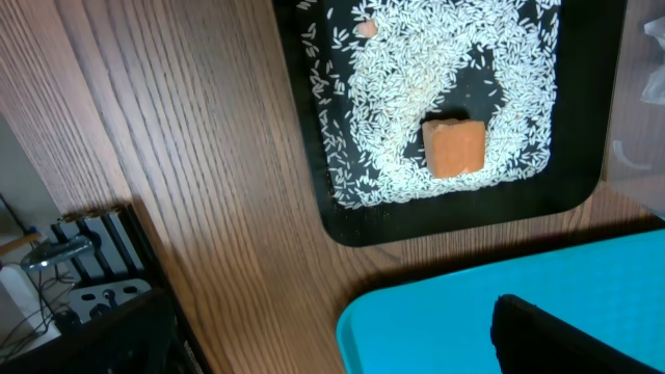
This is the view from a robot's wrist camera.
### how wide would u say the orange cube is
Measured across, the orange cube comes to 3.9 cm.

### Distance of the orange cube @ (454,148) relative to the black tray @ (457,217)?
A string stretched from the black tray to the orange cube would measure 6.3 cm.

### Give the depth of the black tray relative to the camera.
Along the camera's viewing axis, the black tray is 26.1 cm out.

